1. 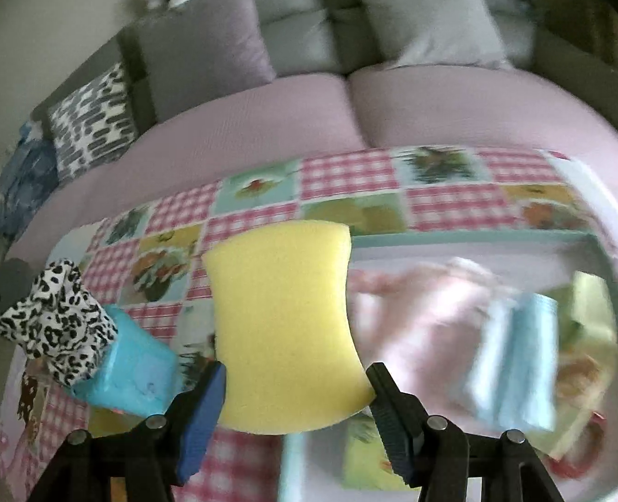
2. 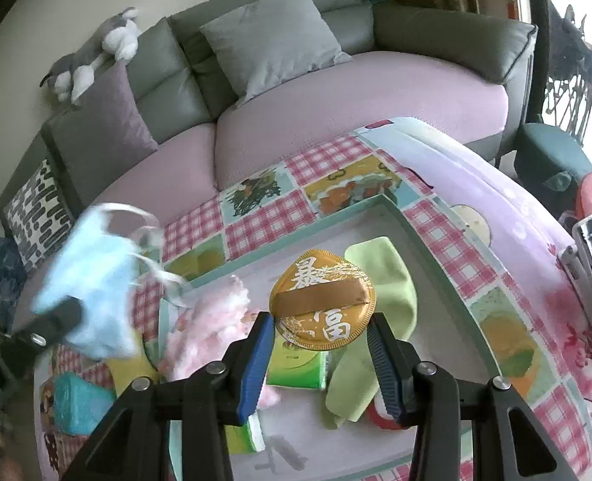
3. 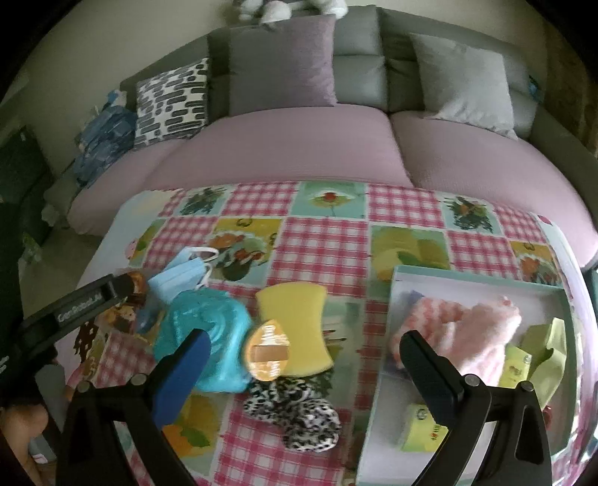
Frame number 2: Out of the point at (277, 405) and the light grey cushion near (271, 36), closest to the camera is the point at (277, 405).
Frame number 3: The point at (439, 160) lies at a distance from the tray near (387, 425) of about 20.5in.
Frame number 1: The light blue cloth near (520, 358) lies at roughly 5.0in from the camera.
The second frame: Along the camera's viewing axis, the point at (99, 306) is 5.0in out.
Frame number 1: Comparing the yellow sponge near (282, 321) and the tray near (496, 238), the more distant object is the tray.
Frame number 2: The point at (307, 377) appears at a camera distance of 7.3in.
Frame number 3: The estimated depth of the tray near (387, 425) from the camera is 6.8in.
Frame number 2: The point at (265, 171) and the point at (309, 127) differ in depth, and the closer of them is the point at (265, 171).
